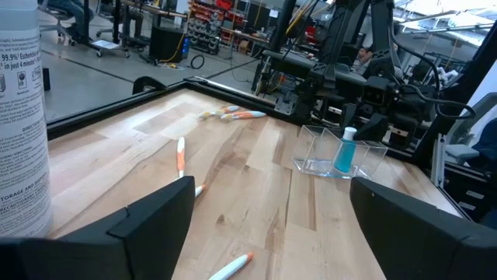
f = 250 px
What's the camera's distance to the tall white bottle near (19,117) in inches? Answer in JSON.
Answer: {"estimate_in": 6.6}
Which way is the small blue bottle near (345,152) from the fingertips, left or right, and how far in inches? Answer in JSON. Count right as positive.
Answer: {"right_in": 6.3}
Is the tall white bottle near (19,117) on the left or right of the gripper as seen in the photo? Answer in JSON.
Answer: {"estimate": "left"}
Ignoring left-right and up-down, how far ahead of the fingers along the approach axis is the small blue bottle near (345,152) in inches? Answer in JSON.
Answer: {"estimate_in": 12.8}
